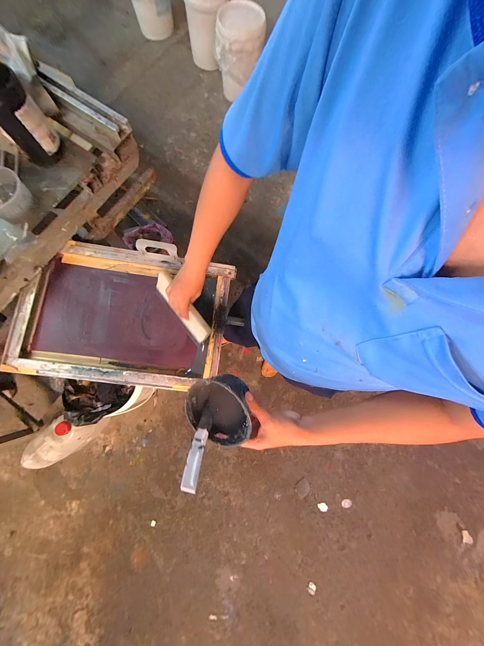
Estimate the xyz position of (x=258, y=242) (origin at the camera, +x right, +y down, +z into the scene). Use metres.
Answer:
(0.109, -0.530, 1.457)

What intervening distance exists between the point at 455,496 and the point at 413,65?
1.82 metres

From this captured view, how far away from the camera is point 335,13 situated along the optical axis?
140 mm

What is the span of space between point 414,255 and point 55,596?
71.33 inches

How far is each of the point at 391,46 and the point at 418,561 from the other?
71.98 inches

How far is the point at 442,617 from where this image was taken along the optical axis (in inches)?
40.91

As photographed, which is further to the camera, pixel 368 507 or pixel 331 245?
pixel 368 507

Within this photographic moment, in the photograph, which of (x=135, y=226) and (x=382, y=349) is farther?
(x=135, y=226)

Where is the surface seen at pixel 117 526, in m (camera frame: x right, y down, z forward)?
(-0.617, 1.009, 1.099)

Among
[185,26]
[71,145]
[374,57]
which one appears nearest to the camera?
[374,57]

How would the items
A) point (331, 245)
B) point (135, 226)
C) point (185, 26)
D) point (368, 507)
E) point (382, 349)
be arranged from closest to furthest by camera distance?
1. point (331, 245)
2. point (382, 349)
3. point (368, 507)
4. point (135, 226)
5. point (185, 26)

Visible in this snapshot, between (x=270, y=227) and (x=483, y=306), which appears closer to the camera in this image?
(x=483, y=306)

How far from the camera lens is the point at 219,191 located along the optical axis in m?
0.38

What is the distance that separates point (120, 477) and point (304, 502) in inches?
38.05

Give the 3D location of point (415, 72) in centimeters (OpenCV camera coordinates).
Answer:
(9.9, -14.3, 12.7)

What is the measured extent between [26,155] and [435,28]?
0.82 metres

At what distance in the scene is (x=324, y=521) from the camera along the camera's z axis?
1.16 m

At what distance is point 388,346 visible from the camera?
0.755ft

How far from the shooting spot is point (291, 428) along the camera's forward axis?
38.2 cm

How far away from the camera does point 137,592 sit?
1.05 m

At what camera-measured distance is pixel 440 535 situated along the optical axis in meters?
1.14

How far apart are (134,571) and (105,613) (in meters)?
0.17

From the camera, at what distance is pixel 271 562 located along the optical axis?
1.10 m
